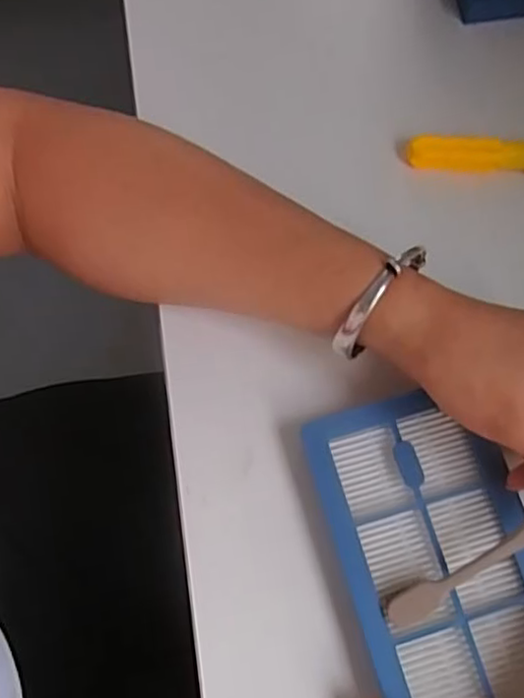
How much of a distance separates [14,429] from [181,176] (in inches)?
12.36

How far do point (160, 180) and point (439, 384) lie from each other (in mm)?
158

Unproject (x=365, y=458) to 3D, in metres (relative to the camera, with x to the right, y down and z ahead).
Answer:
(0.049, 0.052, 0.302)

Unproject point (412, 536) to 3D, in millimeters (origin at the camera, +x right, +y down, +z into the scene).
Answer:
(69, 86, 288)

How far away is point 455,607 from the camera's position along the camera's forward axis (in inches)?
10.90

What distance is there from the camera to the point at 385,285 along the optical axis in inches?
11.00

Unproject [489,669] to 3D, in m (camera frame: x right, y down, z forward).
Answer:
(0.100, 0.141, 0.272)

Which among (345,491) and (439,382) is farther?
(345,491)

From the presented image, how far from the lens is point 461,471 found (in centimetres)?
29.7

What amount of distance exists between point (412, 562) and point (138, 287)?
18.7 centimetres

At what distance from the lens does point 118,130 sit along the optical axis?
32.2 centimetres

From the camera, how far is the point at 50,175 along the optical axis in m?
0.312

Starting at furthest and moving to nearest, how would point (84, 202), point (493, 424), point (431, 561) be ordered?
1. point (84, 202)
2. point (431, 561)
3. point (493, 424)

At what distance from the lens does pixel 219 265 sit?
303 millimetres

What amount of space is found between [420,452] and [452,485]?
0.021 meters

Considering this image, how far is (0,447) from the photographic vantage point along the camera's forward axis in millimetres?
521

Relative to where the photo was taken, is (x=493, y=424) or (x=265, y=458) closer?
(x=493, y=424)

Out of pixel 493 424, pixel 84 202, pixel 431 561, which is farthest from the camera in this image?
pixel 84 202

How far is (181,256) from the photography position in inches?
12.10

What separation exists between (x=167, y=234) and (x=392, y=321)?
112mm

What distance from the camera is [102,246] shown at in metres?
0.319

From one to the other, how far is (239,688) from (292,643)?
30 mm

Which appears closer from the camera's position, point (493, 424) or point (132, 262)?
point (493, 424)
